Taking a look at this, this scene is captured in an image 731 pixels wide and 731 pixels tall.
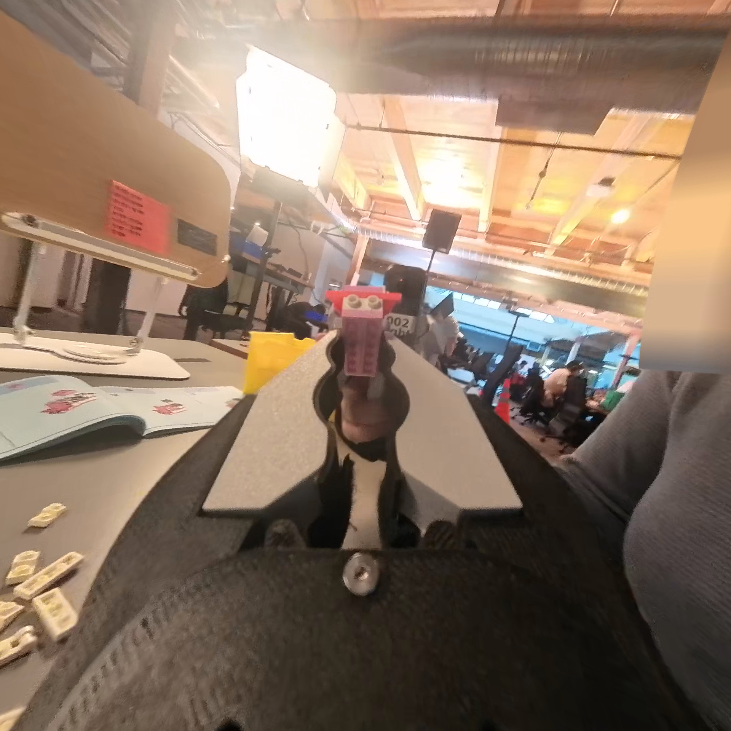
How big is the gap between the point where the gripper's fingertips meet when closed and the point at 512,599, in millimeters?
119

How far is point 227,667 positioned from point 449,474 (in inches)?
1.99

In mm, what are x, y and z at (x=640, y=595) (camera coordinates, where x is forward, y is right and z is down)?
(225, 201, 168)

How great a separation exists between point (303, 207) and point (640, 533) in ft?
3.465

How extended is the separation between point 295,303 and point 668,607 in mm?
3860

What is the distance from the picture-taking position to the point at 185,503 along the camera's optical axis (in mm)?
64

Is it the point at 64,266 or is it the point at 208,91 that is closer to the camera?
the point at 208,91

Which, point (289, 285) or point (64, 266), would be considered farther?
point (64, 266)

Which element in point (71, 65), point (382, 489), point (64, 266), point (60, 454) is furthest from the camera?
point (64, 266)

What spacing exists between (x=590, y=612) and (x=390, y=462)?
0.142 ft

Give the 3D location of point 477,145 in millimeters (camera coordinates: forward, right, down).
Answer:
(3799, 1389, -2728)

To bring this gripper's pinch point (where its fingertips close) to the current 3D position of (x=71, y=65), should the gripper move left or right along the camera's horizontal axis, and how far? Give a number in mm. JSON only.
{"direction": "left", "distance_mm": 365}

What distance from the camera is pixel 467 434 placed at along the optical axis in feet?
0.266

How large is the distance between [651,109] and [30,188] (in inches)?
118.43

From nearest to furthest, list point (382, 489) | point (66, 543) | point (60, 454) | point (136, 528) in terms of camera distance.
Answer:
point (136, 528), point (66, 543), point (60, 454), point (382, 489)

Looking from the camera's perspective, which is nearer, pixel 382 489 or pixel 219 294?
pixel 382 489

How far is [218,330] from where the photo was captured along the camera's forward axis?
2.767 meters

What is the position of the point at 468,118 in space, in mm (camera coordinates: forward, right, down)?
(3417, 1152, -2755)

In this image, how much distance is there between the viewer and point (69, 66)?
37.9 cm

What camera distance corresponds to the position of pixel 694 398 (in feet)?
0.793

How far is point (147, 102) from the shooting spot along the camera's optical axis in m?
2.340

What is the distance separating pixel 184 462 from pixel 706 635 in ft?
0.979

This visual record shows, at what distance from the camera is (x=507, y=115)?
2.216 metres

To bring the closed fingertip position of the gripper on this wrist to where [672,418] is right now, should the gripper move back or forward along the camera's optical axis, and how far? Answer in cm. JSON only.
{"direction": "forward", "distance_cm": 10.1}

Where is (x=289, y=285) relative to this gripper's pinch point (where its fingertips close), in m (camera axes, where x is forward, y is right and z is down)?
(2.845, -0.742, -0.764)

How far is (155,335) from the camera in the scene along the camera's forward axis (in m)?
3.606

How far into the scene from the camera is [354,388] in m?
0.243
